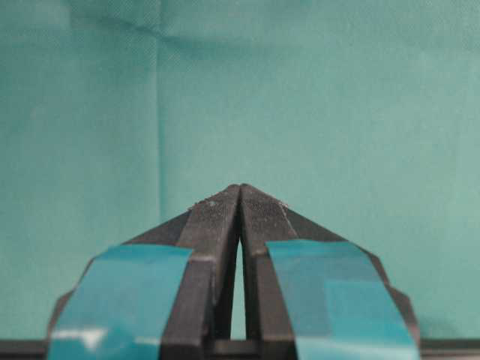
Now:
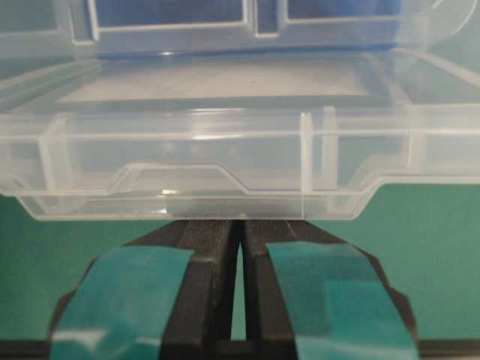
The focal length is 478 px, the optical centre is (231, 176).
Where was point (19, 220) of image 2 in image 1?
out of view
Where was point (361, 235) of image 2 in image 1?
[305, 129]
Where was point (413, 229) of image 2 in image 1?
[356, 123]
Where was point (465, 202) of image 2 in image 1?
[408, 95]
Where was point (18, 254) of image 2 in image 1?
out of view
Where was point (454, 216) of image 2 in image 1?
[396, 111]
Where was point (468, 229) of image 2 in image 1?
[410, 126]
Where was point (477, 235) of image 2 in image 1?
[419, 132]
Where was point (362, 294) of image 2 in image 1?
on the gripper
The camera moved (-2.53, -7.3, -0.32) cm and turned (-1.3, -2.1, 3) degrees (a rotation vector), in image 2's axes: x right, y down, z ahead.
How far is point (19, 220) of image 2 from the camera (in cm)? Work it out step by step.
Match in image 1: out of view, so can't triangulate
Estimated depth ≈ 31.4 cm
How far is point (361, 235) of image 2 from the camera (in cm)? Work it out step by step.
Match in image 1: (305, 129)
Lens distortion: small
Without the rotation = (305, 129) rotated by (1.3, 2.1, -3) degrees = (320, 113)
Shift in y = 113 - 235 = -122 px
Pixels from centre = 113 - 176 = -63 px
Depth = (focal length × move down - pixels from centre × move ahead) / shift = (478 × (-7.3) - (-63) × (-0.32)) / (-122) = (-3489.4 - 20.16) / (-122) = -3509.56 / (-122) = 28.8 cm
